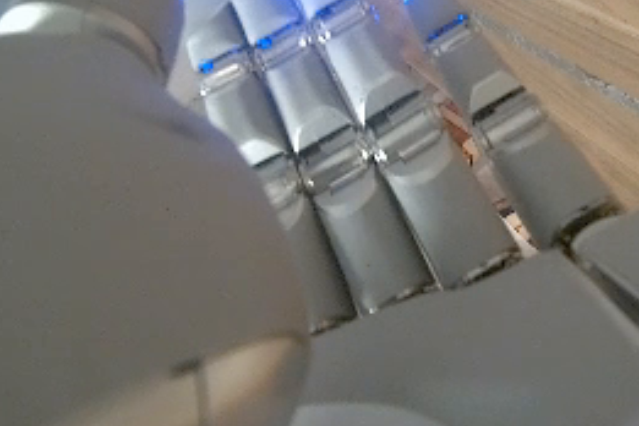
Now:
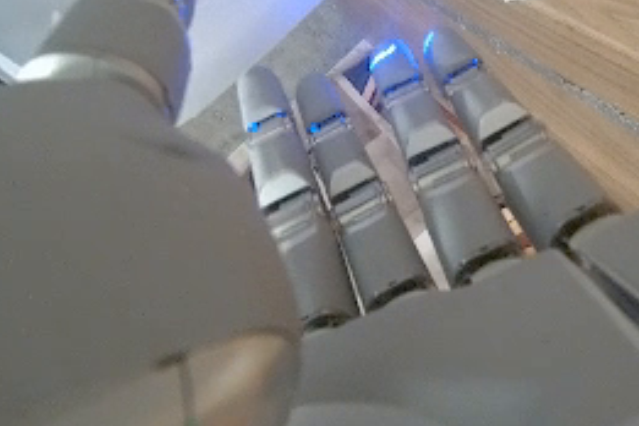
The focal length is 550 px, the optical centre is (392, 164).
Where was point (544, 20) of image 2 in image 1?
[567, 13]
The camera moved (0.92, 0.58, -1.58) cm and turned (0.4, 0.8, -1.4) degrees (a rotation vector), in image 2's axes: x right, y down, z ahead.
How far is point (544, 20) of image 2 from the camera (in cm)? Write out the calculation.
Match in image 1: (567, 13)
Lens distortion: small, but non-square pixels can throw off triangulation
Depth by eye ≈ 44.1 cm
